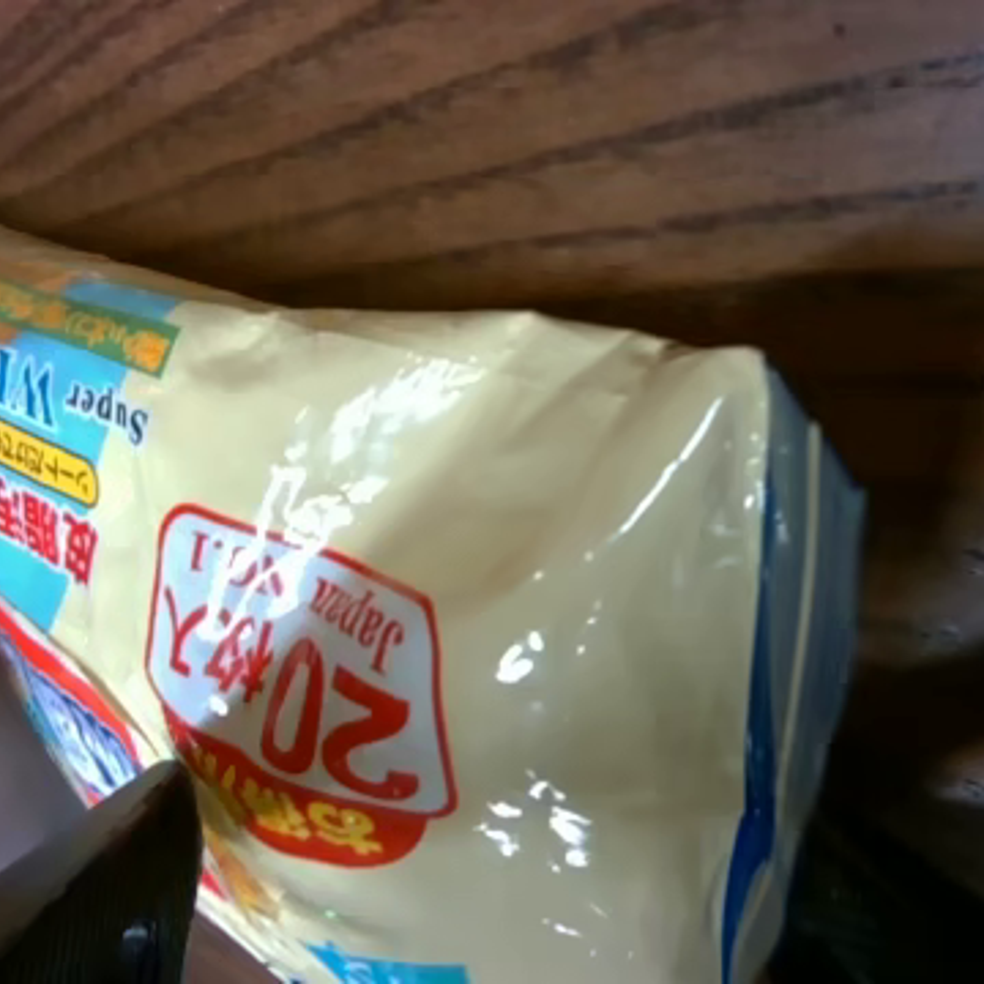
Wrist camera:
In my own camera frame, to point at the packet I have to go up.
